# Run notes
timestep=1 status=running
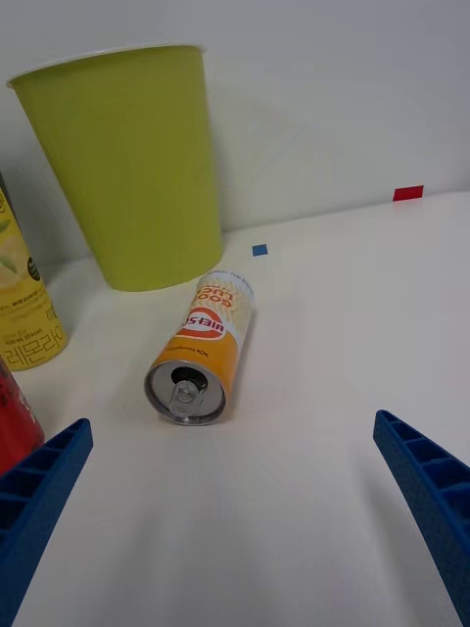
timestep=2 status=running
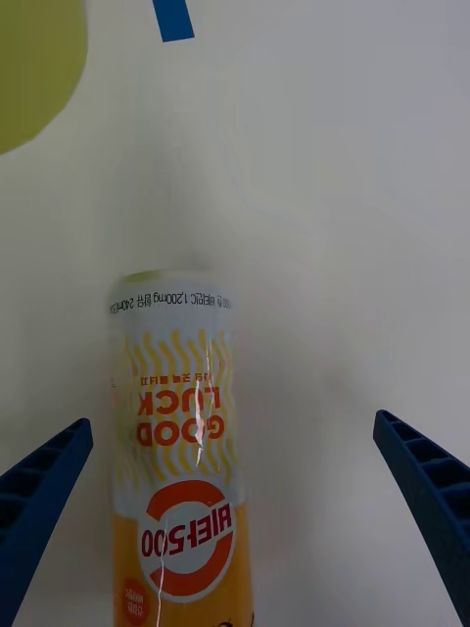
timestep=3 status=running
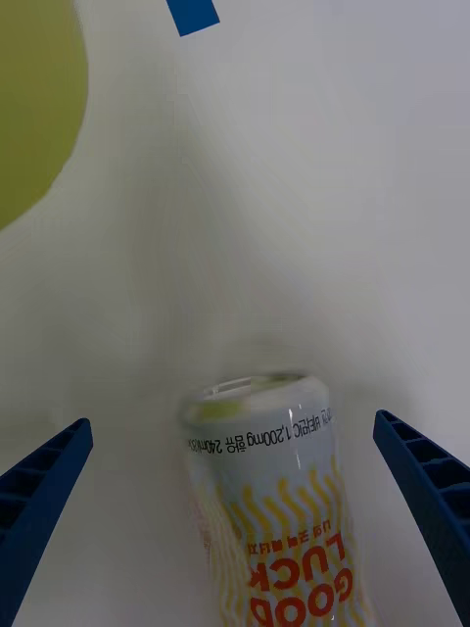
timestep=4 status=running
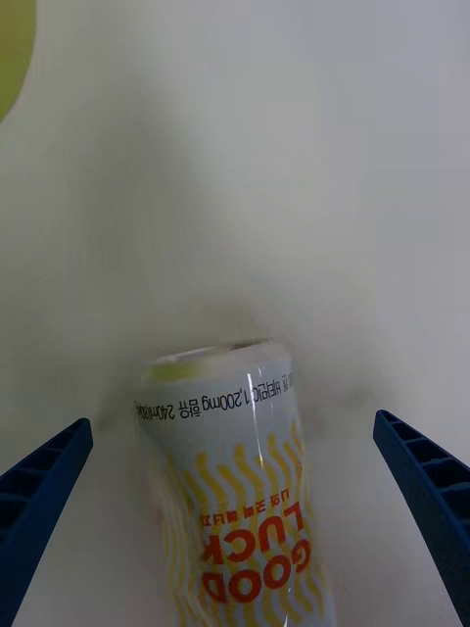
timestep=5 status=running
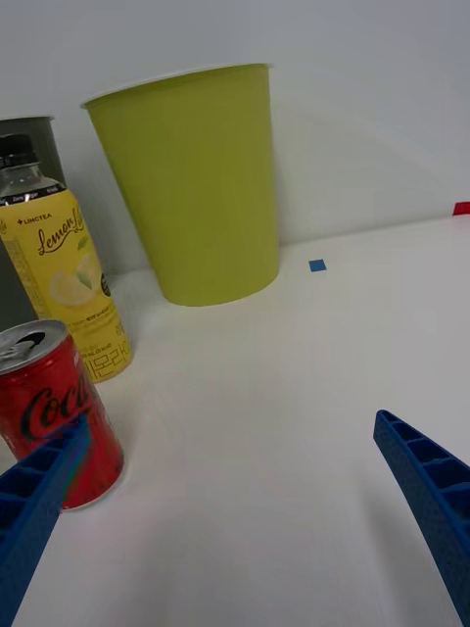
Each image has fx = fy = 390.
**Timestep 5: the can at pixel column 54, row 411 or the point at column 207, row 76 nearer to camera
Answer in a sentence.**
Between the can at pixel column 54, row 411 and the point at column 207, row 76, the lens is nearest to the can at pixel column 54, row 411.

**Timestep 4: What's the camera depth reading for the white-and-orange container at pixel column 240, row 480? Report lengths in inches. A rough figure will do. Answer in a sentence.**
Seen from the camera, the white-and-orange container at pixel column 240, row 480 lies at a depth of 4 inches.

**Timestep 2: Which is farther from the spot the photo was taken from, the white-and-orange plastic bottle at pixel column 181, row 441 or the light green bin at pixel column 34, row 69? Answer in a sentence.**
Of the white-and-orange plastic bottle at pixel column 181, row 441 and the light green bin at pixel column 34, row 69, the more distant from the viewpoint is the light green bin.

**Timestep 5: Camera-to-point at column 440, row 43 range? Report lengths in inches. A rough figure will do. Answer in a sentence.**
The camera sees the point at column 440, row 43 at a depth of 18 inches.

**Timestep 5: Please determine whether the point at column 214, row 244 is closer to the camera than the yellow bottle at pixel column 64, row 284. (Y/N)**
N

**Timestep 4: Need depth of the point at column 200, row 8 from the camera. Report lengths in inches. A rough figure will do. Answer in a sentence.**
Along the camera's viewing axis, the point at column 200, row 8 is 6 inches out.

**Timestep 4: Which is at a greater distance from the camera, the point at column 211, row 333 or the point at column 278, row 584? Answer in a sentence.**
Between the point at column 211, row 333 and the point at column 278, row 584, the one lying at greater depth is the point at column 211, row 333.

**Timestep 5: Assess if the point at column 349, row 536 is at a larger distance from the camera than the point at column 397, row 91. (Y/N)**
N

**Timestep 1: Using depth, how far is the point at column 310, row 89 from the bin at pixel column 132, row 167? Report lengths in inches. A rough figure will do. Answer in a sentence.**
distance from the point at column 310, row 89 to the bin at pixel column 132, row 167 is roughly 11 inches

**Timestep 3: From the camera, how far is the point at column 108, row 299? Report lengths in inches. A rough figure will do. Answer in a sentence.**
In camera coordinates, the point at column 108, row 299 has a depth of 6 inches.

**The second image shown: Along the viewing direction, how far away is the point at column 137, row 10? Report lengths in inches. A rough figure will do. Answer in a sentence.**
Along the camera's viewing axis, the point at column 137, row 10 is 9 inches out.

